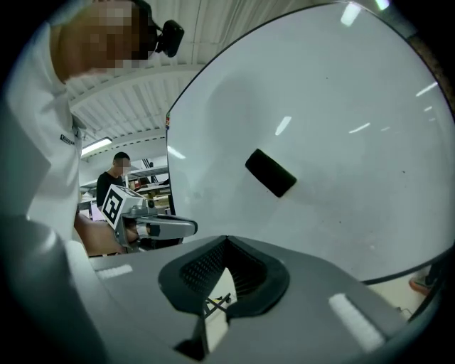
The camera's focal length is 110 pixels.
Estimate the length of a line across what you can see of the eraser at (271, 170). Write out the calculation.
Real size ~ 6.1 cm
Edge pixels: (261, 182), (278, 163)
Size in the image = sqrt((278 - 261)**2 + (182 - 163)**2) = 25 px
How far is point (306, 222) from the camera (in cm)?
20.0
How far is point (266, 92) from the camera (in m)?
0.236
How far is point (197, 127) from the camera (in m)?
0.421
